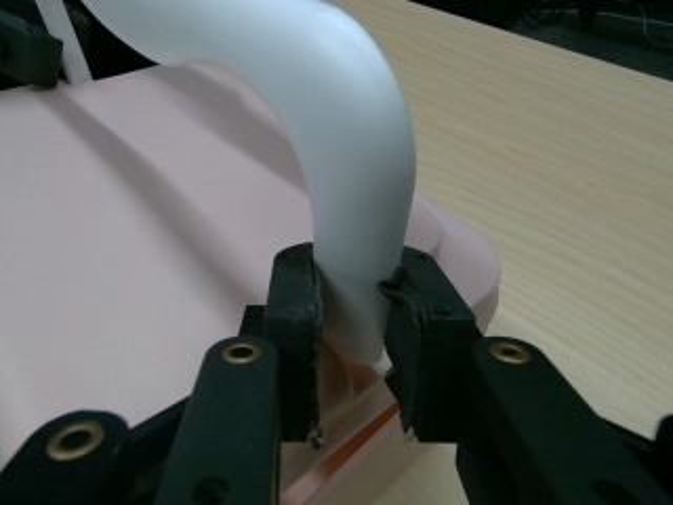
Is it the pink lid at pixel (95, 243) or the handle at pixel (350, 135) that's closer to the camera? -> The handle
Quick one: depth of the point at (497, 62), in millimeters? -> Approx. 491 mm
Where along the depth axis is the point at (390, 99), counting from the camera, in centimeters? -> Approx. 7.3 cm
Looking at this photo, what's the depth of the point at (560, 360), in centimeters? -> Approx. 29.0 cm
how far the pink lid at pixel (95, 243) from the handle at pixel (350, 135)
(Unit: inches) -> Approx. 4.4 in
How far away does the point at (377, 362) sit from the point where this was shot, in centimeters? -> Approx. 10.6 cm
